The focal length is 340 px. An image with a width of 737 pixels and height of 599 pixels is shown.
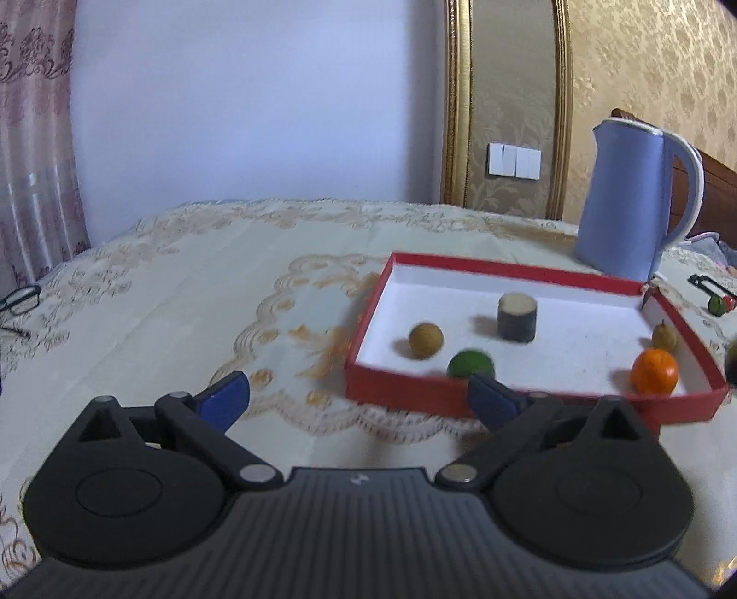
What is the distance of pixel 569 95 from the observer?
2.444 feet

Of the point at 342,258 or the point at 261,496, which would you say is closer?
the point at 261,496

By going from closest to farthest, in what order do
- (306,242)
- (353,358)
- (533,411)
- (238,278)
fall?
(533,411)
(353,358)
(238,278)
(306,242)

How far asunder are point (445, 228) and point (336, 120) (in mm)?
534

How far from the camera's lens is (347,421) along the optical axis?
0.20m

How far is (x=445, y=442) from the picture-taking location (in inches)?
7.17

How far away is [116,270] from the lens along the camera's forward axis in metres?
0.39

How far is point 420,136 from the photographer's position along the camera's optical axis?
0.90m

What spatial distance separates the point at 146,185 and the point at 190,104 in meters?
0.29

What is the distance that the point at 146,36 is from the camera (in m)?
0.68

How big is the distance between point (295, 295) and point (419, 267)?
129 mm

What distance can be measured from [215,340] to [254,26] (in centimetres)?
92.7

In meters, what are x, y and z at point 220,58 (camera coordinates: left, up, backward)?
(0.396, 0.666, -0.757)

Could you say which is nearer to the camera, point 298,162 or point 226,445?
point 226,445

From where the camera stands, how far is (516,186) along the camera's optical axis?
880 millimetres

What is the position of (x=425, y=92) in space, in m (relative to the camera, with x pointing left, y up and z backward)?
(-0.186, 0.559, -0.839)

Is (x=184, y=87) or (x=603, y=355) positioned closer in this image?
(x=603, y=355)

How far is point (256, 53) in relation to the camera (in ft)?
2.50

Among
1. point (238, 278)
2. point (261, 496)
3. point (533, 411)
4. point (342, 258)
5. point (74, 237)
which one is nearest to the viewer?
point (261, 496)

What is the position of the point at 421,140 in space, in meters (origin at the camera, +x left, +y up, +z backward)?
(-0.177, 0.429, -0.903)

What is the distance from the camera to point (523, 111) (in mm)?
784

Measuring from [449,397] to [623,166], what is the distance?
418 millimetres

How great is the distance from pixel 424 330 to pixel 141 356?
0.754ft
